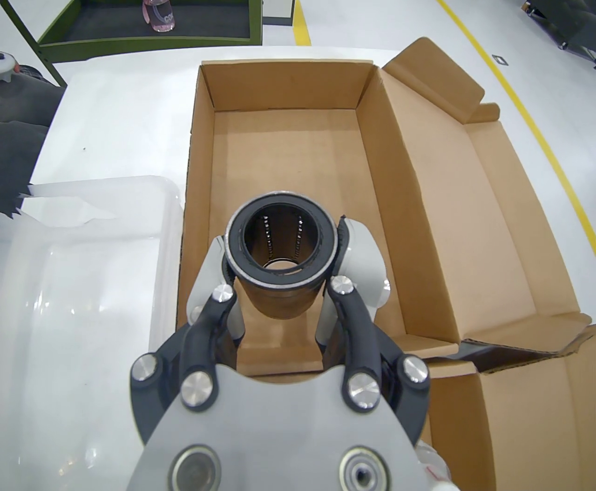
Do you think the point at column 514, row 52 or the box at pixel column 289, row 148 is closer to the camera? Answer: The box at pixel column 289, row 148
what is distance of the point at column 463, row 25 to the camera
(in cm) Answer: 160.0 cm
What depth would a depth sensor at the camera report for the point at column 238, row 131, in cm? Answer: 29.7 cm
